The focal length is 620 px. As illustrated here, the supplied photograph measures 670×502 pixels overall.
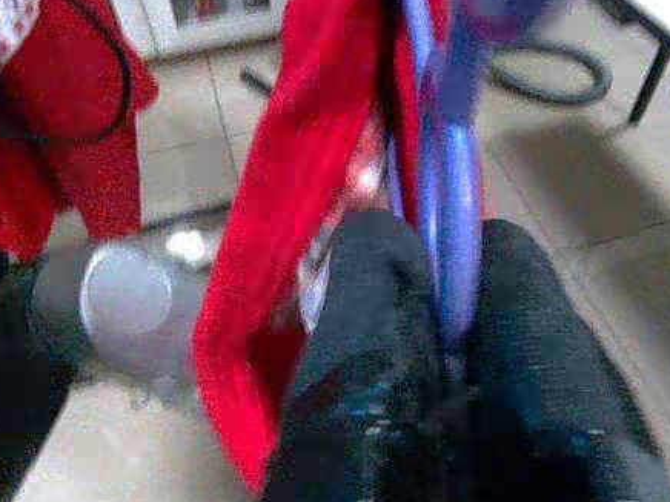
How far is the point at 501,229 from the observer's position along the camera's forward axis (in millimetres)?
81

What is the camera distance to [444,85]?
2.76 inches

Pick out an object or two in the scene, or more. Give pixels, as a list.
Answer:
- blue wire [444, 197]

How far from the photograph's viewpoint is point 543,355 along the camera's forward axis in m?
0.063

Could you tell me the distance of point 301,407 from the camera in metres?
0.063

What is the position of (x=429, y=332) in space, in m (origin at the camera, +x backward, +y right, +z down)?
(-0.068, 0.010, 0.009)

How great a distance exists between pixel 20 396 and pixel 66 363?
0.113ft

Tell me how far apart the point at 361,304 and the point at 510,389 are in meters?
0.018

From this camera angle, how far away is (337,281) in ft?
0.240

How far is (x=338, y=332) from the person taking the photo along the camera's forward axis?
6.6 centimetres

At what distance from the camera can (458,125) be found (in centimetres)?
7.5

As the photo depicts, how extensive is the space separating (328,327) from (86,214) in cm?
77.6

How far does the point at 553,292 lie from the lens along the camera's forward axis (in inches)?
2.80

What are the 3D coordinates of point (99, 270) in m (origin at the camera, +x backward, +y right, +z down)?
(-0.398, -0.144, 0.011)

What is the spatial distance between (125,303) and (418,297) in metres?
0.363
